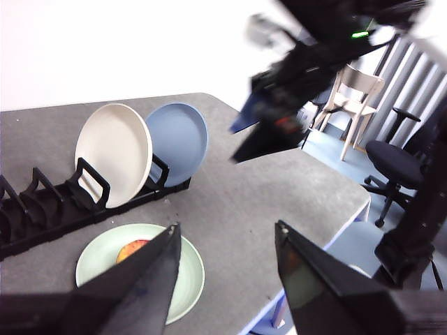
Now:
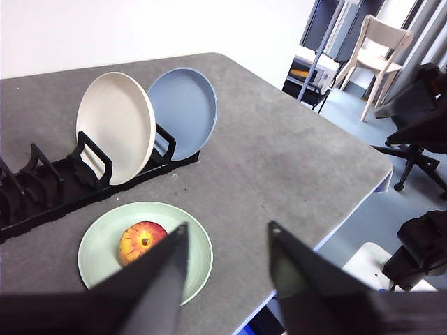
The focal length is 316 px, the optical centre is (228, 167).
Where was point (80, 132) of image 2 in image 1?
[80, 159]
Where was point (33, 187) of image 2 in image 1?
[32, 209]
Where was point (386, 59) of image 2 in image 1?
[361, 103]
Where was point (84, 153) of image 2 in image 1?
[81, 179]
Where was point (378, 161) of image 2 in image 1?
[356, 192]
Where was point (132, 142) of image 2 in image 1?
[129, 167]
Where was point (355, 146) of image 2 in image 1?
[334, 178]
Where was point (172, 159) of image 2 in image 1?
[165, 185]
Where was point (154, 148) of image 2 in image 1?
[149, 174]
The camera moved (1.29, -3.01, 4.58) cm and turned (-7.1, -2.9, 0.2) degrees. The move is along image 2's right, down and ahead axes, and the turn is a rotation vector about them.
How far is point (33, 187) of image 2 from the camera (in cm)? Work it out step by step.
In image 1: (32, 209)
Lens distortion: small
Corrected for the turn = (32, 209) rotated by (7.1, 2.9, -0.2) degrees = (55, 170)
Disparity in x = 55 - 33 = 22 px
Pixels from centre = 55 - 228 = -173 px
Depth = (focal length · move right - pixels from centre · move ahead) / disparity = (316 · 1.29 - (-173) · 4.58) / 22 = (407.64 - (-792.34)) / 22 = 1199.98 / 22 = 54.5 cm
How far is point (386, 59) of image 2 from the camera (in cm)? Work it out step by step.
In image 1: (361, 103)
Lens distortion: small
Corrected for the turn = (361, 103) rotated by (7.1, 2.9, -0.2) degrees = (385, 58)
Disparity in x = 385 - 386 = -1 px, too small to triangulate
Depth ≈ 300.1 cm
